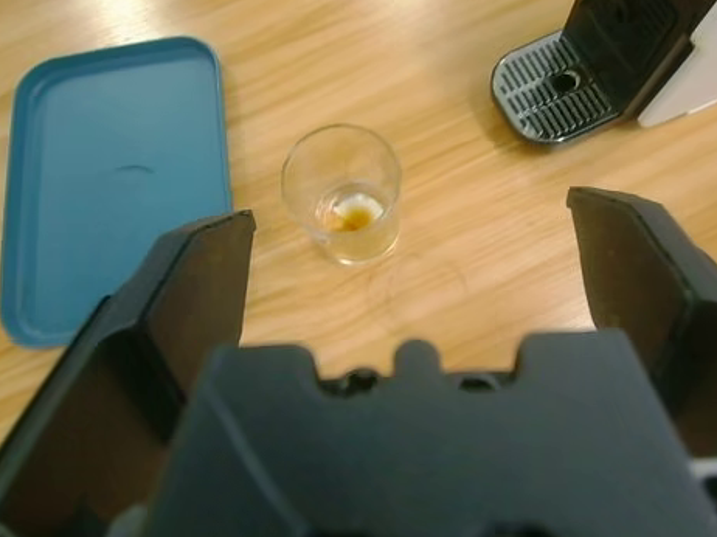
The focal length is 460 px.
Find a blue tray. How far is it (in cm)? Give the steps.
Position in the image: (118, 138)
Opposite edges: (7, 200), (228, 182)
Span in pixels = √((228 − 7)² + (200 − 182)²) = 222 px
Physical span ≈ 16.9 cm
Distance from the camera = focal length × physical span ÷ span in pixels = 460 × 16.9 ÷ 222 = 35.0 cm
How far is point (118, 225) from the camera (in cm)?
34.6
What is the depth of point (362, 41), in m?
0.382
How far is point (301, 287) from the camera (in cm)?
33.1
